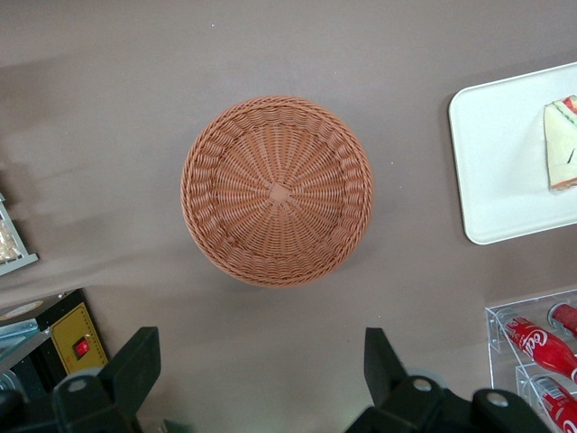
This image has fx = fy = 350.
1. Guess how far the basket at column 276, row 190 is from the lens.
57.1 centimeters
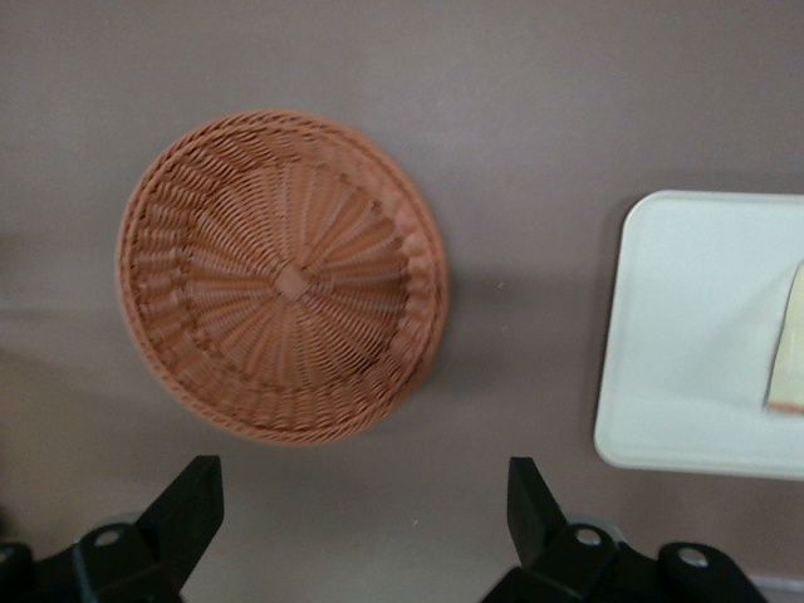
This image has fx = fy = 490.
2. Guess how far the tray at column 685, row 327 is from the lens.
45.1 centimeters
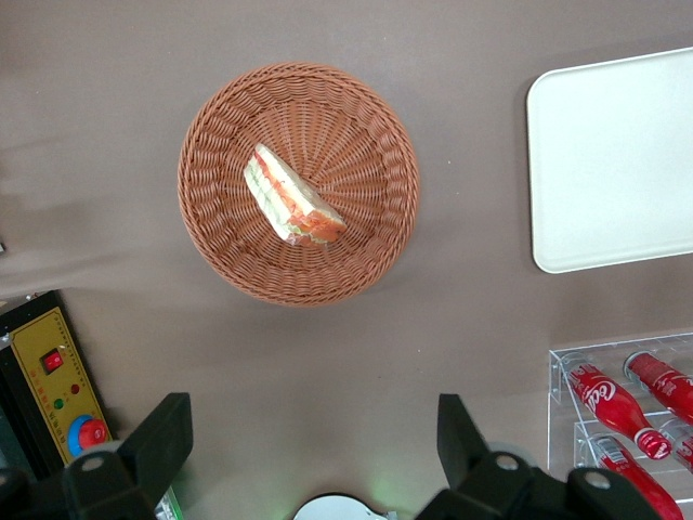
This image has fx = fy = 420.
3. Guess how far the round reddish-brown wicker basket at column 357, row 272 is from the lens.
54.8 centimeters
